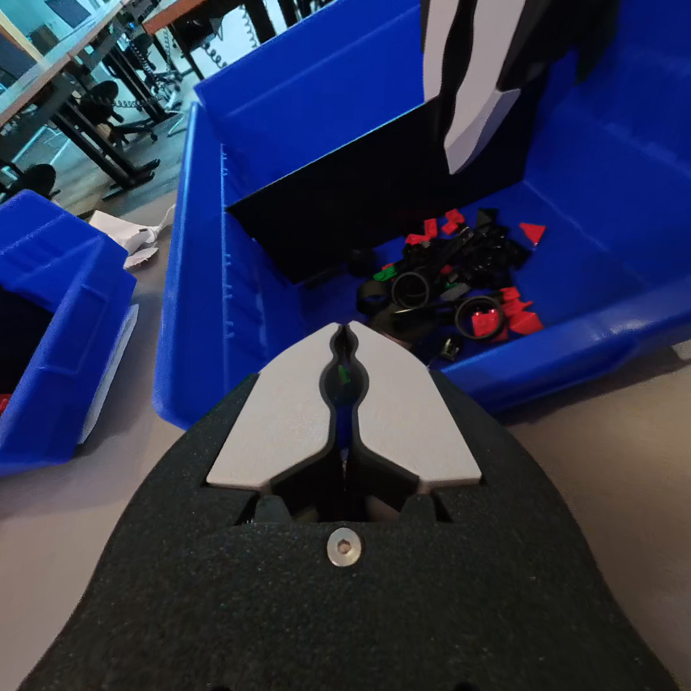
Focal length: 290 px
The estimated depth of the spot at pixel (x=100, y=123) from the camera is 2665 mm.
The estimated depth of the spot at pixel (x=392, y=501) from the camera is 72 mm.
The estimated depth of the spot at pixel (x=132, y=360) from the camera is 269 mm.
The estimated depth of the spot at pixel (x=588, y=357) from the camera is 105 mm.
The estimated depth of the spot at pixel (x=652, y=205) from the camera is 134 mm.
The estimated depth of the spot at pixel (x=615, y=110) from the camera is 136 mm.
